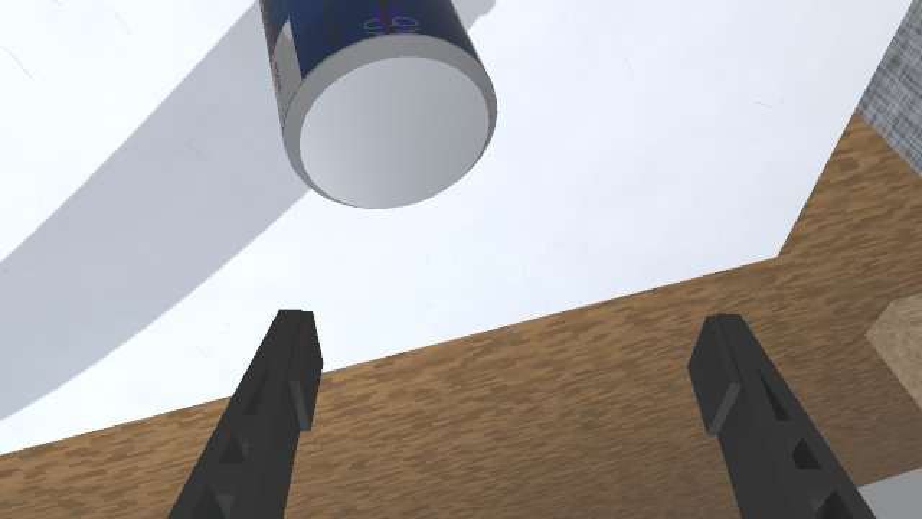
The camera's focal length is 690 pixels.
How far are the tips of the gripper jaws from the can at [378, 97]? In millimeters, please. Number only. 97
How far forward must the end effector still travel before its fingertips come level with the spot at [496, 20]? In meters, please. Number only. 0.237
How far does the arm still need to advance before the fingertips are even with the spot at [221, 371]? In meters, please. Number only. 0.216
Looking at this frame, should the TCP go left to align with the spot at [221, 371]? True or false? true
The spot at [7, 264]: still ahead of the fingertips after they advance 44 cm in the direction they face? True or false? false
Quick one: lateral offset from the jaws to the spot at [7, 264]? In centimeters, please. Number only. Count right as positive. -24.6
